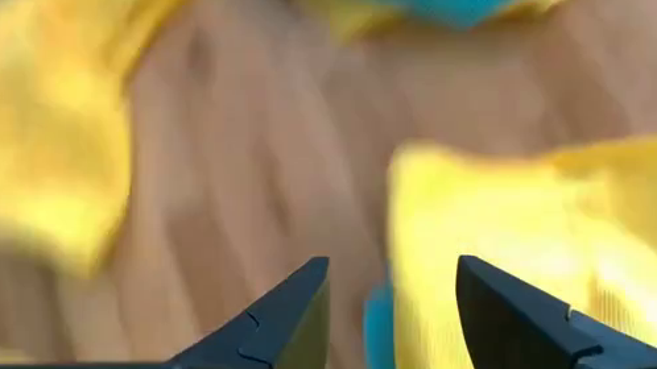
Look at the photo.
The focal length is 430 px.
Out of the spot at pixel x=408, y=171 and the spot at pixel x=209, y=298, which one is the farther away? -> the spot at pixel x=209, y=298
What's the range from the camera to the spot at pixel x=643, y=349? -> approximately 5.7 centimetres
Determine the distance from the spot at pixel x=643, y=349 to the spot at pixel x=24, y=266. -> approximately 37.3 centimetres
